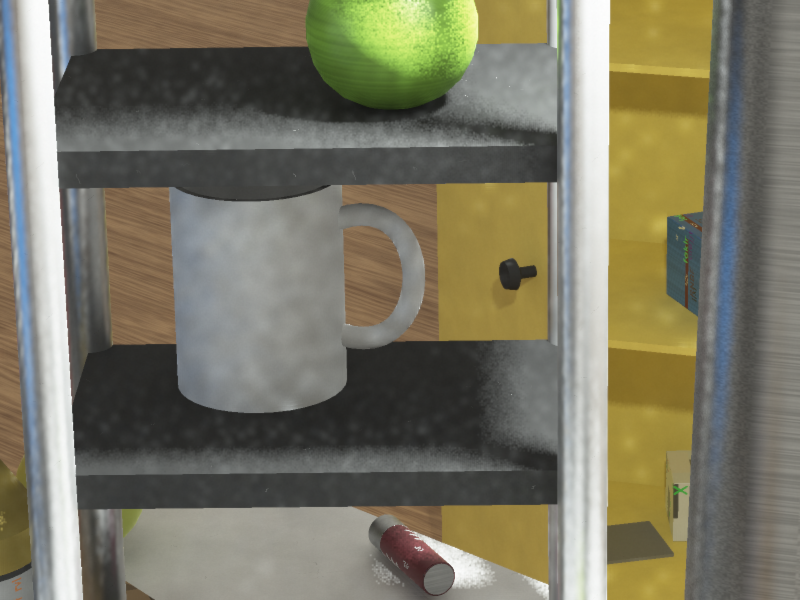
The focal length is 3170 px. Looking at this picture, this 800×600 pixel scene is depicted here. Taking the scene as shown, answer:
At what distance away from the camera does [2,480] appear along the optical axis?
4.507ft

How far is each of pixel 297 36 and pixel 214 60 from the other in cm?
354.4

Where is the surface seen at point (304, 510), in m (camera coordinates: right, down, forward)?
(-0.050, 0.111, 1.669)

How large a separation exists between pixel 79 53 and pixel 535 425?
10.31 inches

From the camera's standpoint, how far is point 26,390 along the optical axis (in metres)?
1.30

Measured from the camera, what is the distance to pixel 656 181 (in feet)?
10.28

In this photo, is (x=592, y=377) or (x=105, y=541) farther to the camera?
(x=105, y=541)

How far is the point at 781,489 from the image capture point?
3.467ft

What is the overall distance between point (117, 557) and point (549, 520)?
0.20m

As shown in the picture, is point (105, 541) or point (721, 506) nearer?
point (721, 506)

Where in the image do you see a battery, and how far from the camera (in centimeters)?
(411, 555), 157.6 centimeters

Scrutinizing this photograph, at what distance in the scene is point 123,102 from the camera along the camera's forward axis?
1.33 metres

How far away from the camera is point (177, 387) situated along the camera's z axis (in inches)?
55.55

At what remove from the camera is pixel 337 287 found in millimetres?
1386

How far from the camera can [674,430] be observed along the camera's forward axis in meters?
3.22

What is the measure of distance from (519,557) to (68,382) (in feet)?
5.12

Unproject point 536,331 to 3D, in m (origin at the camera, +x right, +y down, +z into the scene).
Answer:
(0.117, 0.027, 2.719)

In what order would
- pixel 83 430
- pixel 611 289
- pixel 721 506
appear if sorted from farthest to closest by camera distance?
pixel 611 289 > pixel 83 430 > pixel 721 506
